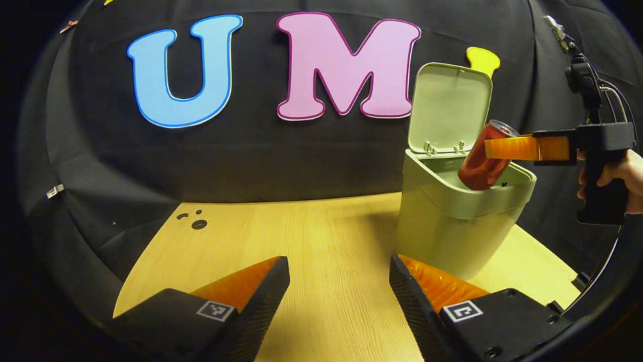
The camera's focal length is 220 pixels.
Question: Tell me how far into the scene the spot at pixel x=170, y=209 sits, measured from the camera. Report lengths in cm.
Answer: Close to 64 cm.

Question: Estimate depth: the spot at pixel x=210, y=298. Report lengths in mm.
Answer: It's 86 mm away.

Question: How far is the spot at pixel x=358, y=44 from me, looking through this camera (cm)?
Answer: It's 41 cm away.

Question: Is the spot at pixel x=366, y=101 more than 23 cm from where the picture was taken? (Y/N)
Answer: Y

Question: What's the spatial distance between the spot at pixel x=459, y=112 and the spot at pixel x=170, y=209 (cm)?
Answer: Close to 91 cm.

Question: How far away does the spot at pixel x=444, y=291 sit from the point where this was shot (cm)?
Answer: Approximately 9 cm.

